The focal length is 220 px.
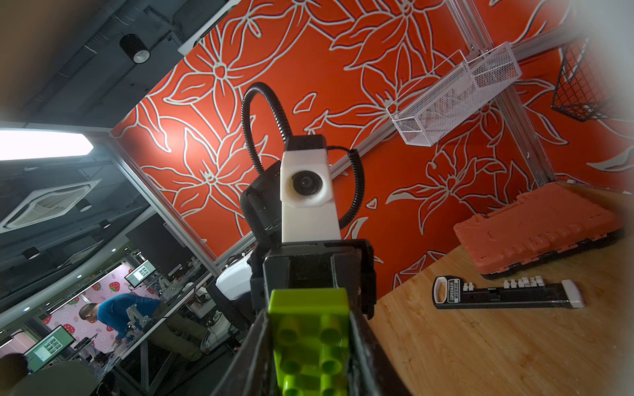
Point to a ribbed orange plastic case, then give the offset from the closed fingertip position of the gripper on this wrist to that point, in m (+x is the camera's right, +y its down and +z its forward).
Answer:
[535,233], offset (0.528, 0.038, 0.425)

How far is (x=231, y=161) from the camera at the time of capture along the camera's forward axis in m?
0.688

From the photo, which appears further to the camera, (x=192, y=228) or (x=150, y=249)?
(x=150, y=249)

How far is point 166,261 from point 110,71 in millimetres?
2293

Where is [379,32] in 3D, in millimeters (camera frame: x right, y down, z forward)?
(197, -424, 627)

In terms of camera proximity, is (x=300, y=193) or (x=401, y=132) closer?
(x=300, y=193)

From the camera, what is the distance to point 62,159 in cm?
51.3

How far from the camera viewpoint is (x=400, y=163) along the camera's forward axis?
708 millimetres

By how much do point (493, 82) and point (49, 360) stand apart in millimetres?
3600

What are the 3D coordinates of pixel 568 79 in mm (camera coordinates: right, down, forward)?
(582, -238, 498)

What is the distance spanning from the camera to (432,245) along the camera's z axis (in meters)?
0.767

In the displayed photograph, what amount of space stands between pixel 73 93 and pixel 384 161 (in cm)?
279.3

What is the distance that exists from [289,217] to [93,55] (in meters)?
2.656

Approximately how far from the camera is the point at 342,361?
90 mm

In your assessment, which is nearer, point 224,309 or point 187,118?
point 224,309

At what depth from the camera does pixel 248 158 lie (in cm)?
68.8

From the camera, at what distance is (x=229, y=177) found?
2.292ft

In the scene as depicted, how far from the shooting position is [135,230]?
0.761 m
